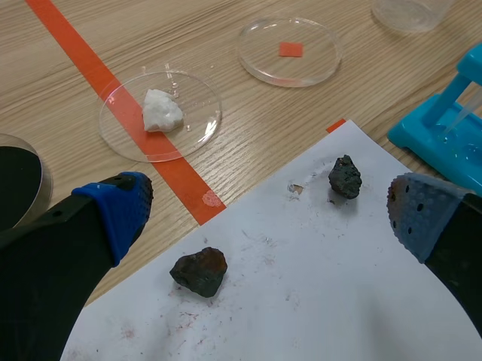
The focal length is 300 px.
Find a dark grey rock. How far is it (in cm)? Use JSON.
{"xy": [346, 177], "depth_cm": 17.9}
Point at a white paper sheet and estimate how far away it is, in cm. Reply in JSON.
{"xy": [316, 301], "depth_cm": 15.8}
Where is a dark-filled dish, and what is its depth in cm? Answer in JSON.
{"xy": [47, 181], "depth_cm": 18.9}
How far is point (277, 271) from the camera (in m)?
0.166
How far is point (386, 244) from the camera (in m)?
0.175
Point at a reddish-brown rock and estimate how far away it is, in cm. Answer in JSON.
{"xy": [199, 271], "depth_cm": 14.9}
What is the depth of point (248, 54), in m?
0.258
